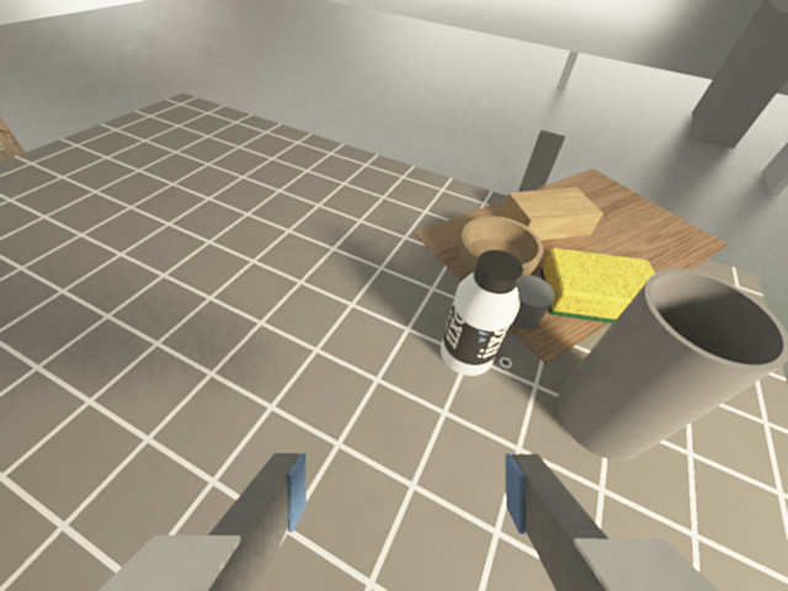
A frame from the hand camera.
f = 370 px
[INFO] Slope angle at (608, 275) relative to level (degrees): 0°
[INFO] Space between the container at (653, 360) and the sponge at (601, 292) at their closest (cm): 6.2 cm
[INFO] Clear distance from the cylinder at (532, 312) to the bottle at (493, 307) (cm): 3.3 cm
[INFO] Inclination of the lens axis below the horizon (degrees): 48°
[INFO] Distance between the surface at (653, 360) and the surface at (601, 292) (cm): 14.7 cm
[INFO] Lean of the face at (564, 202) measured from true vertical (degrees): 90°
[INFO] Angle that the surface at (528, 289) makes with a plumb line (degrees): 90°
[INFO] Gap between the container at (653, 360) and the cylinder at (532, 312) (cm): 5.5 cm
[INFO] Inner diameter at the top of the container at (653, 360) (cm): 6.3 cm
